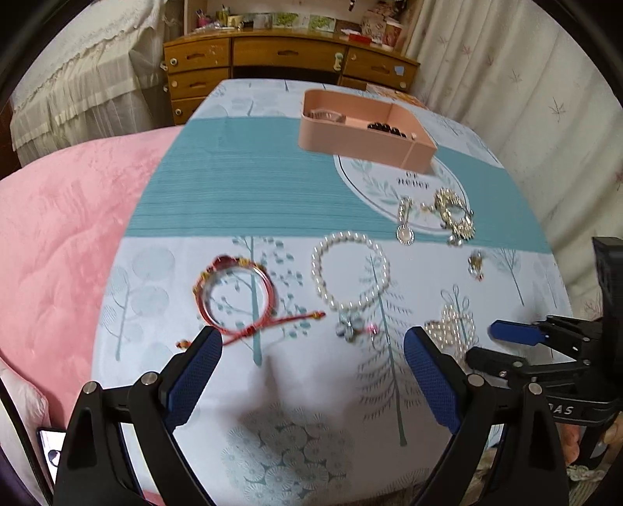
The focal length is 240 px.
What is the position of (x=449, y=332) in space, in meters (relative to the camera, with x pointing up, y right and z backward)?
(-0.061, 0.125, -0.184)

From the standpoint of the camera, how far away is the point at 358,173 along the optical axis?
10.54 inches

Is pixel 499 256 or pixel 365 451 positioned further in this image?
pixel 499 256

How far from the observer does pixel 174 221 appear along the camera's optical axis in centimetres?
20.0

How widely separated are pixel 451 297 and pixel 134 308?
28.4 cm

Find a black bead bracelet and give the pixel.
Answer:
(388, 127)

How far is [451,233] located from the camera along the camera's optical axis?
0.801 feet

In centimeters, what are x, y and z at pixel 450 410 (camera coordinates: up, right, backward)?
(-5.0, 4.8, -6.0)

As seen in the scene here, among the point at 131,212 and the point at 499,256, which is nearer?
the point at 499,256

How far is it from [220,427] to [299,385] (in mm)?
64

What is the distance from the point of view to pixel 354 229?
8.77 inches

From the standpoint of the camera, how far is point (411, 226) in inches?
9.33

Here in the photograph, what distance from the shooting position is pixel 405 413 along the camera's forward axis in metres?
0.146

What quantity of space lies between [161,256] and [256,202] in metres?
0.104

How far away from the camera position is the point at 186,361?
80mm

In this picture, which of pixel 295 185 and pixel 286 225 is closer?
pixel 286 225

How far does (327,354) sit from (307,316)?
3.2 cm

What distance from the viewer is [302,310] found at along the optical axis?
0.178 m
